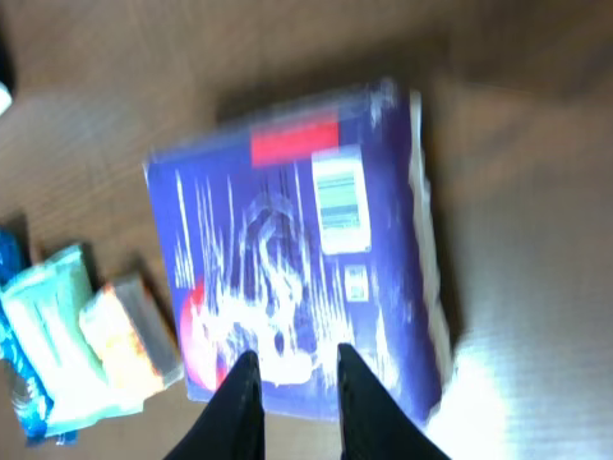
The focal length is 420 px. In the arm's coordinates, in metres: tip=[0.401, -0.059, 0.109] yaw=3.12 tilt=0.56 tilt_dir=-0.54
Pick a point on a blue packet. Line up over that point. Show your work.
Blue packet: pixel (1, 262)
Going straight down, the gripper lands at: (373, 297)
Offset right in the picture: about -0.319 m
Offset up in the picture: about -0.034 m (as if seen from straight overhead; perspective puts the point's pixel above the landing spot)
Picture right, in the arm's axes = (cos(yaw), sin(yaw)) = (cos(3.12), sin(3.12)) = (-1.000, 0.022)
Picture up, in the arm's axes = (-sin(yaw), cos(yaw)) = (-0.022, -1.000)
Move = offset right * picture right + offset up * picture up = -0.319 * (-1.000, 0.022) + (-0.034) * (-0.022, -1.000) = (0.320, 0.027) m
New position = tip + move = (0.401, -0.059) + (0.320, 0.027) = (0.721, -0.032) m
Distance to move = sqrt(0.320^2 + 0.027^2) = 0.321 m
Lined up before the move (within 0.02 m)? 0.321 >= 0.02, so no
